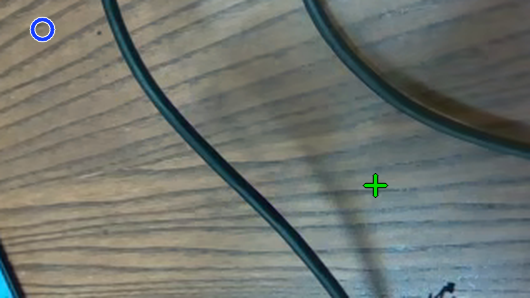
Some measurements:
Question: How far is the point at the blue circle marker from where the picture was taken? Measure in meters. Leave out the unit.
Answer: 0.206

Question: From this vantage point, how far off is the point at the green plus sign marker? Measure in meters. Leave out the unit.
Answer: 0.191

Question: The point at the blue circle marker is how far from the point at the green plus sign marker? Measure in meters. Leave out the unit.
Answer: 0.140

